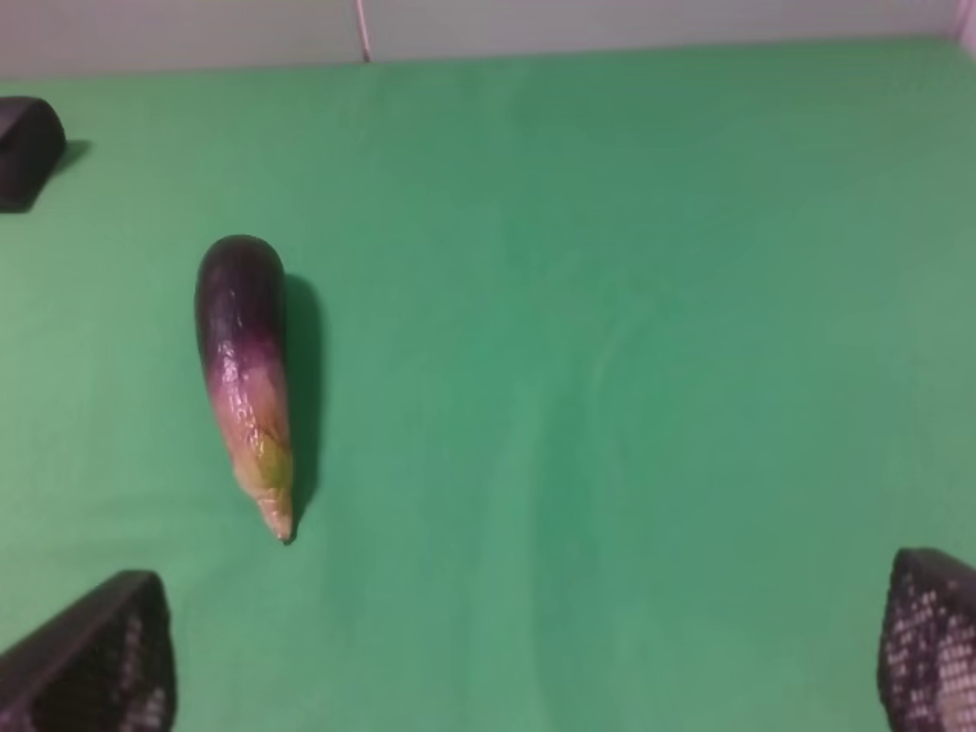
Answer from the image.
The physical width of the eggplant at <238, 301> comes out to 3.5 cm.
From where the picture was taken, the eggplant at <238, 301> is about 44.5 cm away.
